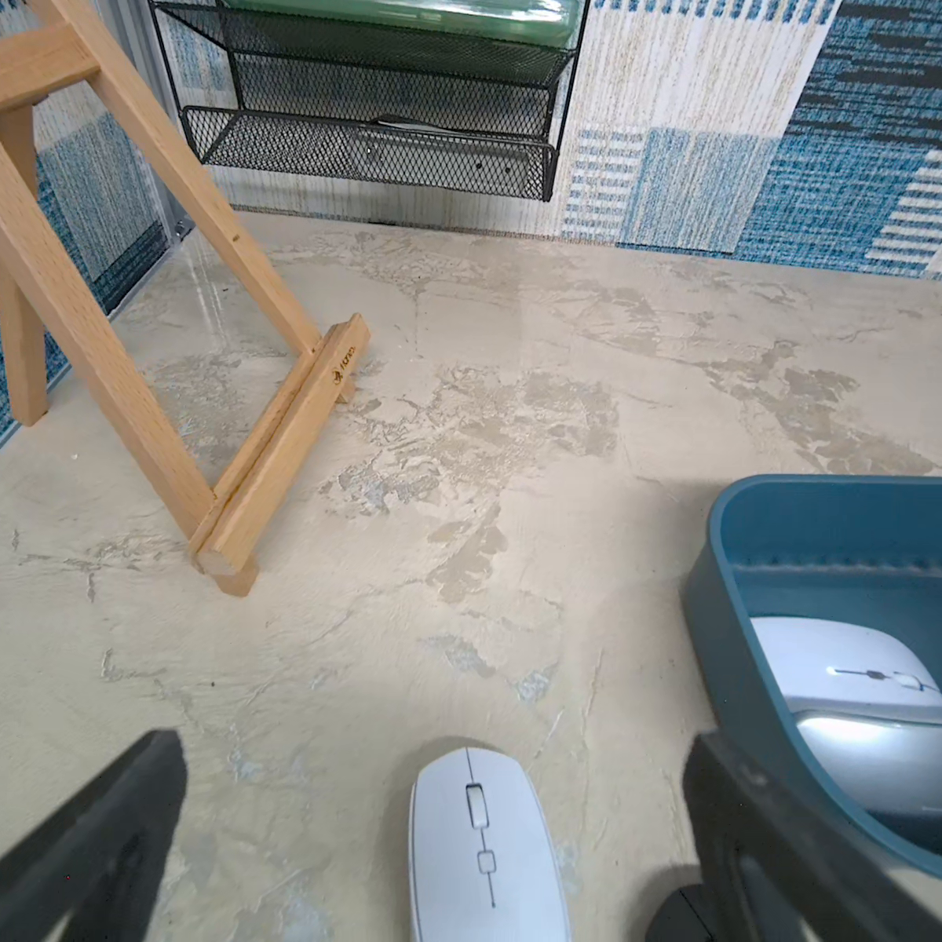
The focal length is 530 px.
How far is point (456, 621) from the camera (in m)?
0.28
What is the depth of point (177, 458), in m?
0.25
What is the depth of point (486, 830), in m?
0.20
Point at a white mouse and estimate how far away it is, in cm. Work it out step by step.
Location: (483, 874)
Edge pixels: (409, 844), (552, 844)
Apparent size = 552 - 409 = 143 px
Physical size: about 5.5 cm
Depth = focal length * physical size / apparent size = 530 * 5.5 / 143 = 20.4 cm
